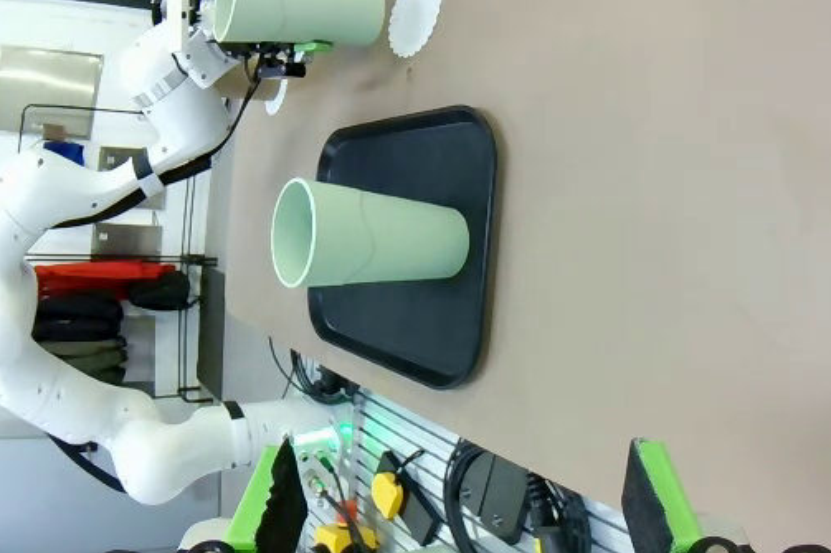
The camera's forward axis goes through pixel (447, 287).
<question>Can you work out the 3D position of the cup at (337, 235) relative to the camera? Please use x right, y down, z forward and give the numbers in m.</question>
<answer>(-0.083, -0.043, 0.442)</answer>
